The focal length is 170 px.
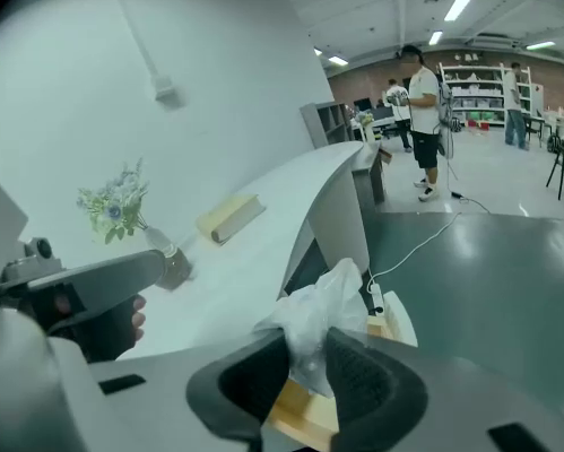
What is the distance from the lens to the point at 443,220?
38.21 inches

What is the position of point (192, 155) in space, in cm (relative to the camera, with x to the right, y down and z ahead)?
(-38.7, -30.7, 69.6)

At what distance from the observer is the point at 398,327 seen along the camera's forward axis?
0.513 ft

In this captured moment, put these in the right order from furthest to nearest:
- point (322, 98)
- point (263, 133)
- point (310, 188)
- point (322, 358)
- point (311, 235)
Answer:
point (322, 98) > point (311, 235) > point (263, 133) > point (310, 188) > point (322, 358)

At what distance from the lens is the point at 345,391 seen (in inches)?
2.58

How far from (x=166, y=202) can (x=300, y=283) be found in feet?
3.228

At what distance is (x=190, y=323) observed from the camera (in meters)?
0.235

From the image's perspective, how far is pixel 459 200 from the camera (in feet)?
4.212

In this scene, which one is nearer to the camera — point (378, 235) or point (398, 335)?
point (398, 335)

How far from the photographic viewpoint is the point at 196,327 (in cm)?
22.4

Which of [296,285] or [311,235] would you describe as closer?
[296,285]

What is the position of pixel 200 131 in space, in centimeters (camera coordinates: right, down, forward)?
(-37.3, -42.9, 71.7)

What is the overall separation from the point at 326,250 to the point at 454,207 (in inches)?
63.06

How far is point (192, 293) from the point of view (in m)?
0.301

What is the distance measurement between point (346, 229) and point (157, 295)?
2.581ft

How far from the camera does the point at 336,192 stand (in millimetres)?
706

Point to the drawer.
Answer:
(305, 415)

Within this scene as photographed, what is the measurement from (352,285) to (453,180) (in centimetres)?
269.6
